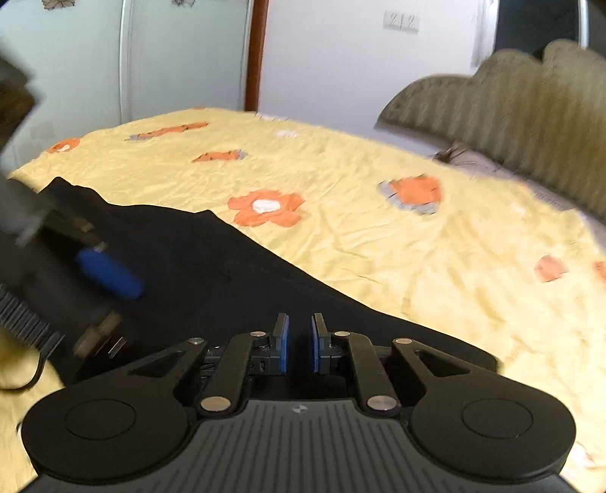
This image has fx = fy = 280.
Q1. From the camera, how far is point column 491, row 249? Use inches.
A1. Approx. 12.0 inches

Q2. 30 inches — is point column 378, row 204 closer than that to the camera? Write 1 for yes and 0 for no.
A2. 1

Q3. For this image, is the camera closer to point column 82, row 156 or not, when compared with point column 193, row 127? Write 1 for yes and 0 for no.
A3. 1

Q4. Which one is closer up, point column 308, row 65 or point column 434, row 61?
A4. Point column 434, row 61

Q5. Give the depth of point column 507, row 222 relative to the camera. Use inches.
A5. Approx. 15.3 inches

